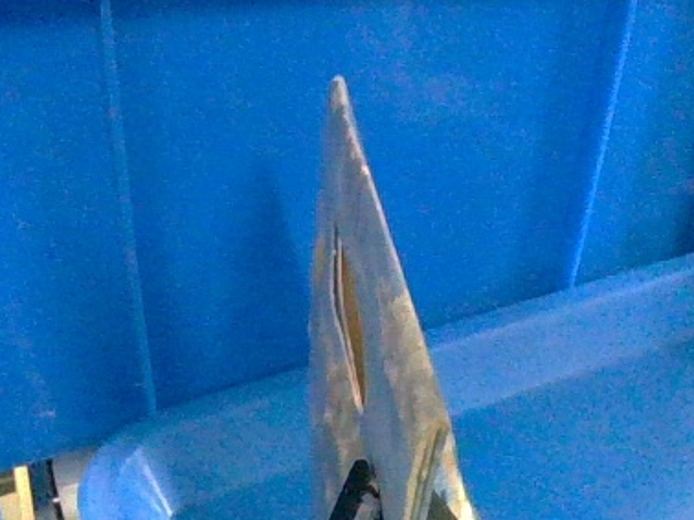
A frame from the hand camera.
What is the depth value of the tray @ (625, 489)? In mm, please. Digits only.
281
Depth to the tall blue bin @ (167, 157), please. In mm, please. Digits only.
239
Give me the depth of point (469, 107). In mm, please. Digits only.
291
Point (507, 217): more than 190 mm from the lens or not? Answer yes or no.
Yes.
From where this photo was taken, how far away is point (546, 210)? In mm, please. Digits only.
337
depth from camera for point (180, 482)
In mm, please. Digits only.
263
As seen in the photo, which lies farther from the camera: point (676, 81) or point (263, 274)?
point (676, 81)
